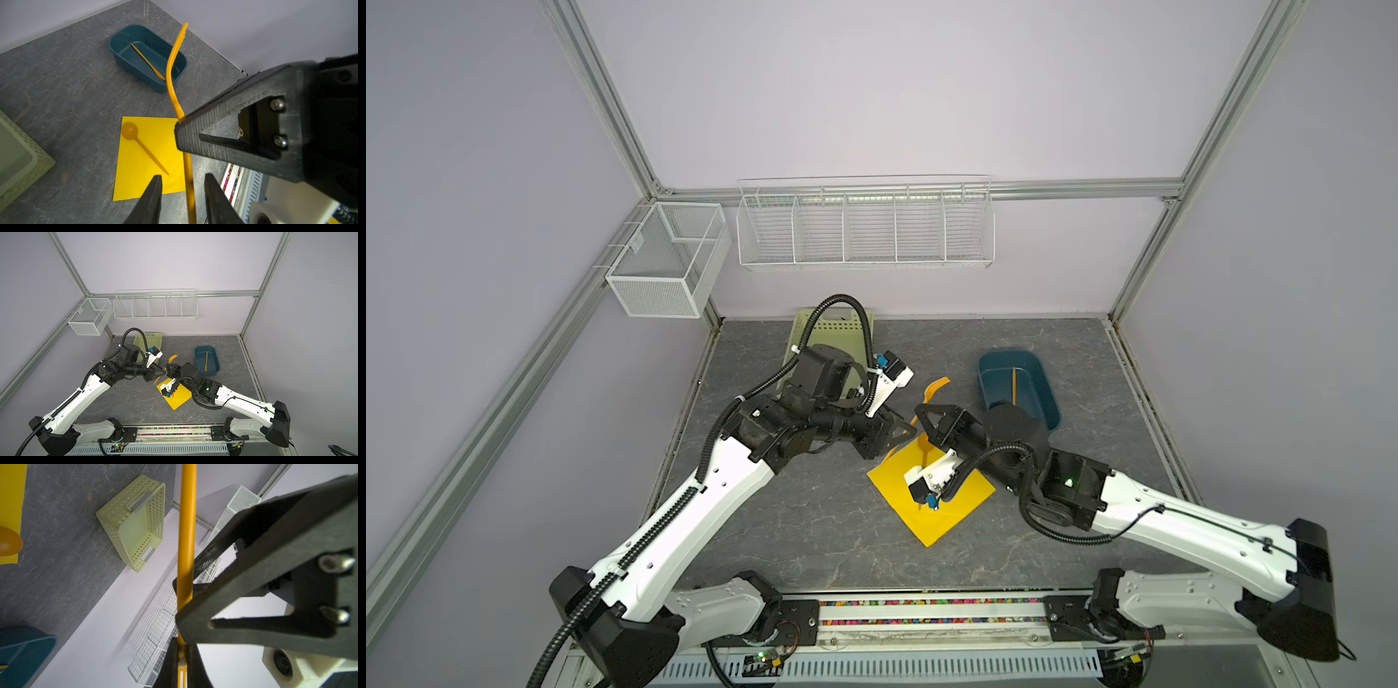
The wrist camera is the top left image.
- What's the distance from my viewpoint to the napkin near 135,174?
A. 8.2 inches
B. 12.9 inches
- B. 12.9 inches
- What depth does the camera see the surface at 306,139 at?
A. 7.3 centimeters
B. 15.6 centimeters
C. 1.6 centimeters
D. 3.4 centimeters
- A. 7.3 centimeters
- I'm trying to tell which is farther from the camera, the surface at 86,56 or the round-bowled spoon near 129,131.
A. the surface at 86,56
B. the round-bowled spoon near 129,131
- A. the surface at 86,56
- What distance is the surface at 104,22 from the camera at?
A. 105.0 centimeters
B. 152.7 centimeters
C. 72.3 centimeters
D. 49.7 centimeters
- D. 49.7 centimeters
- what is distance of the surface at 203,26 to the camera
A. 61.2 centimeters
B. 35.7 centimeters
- A. 61.2 centimeters
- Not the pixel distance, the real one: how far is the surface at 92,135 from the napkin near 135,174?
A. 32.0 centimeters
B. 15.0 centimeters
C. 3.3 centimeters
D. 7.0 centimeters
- B. 15.0 centimeters
